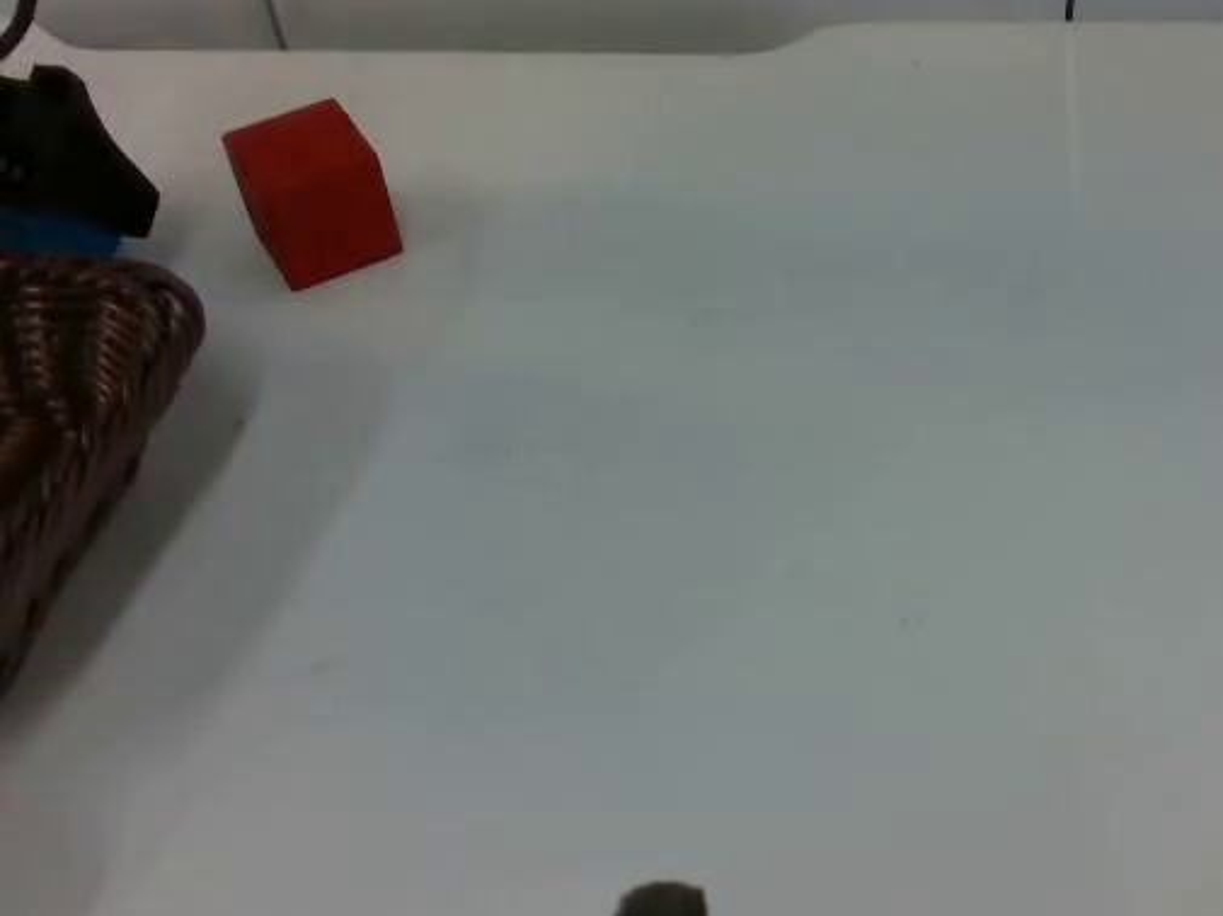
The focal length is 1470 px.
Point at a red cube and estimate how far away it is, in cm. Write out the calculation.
Position in the image: (311, 192)
Edges: (251, 216), (381, 170)
Apparent span = √((381 - 251)² + (216 - 170)²) = 138 px
Actual span ≈ 5.3 cm
Depth = focal length · actual span / apparent span = 1470 · 5.3 / 138 = 56.5 cm
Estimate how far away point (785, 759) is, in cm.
45.4
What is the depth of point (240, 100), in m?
0.702
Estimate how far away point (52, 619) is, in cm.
50.0
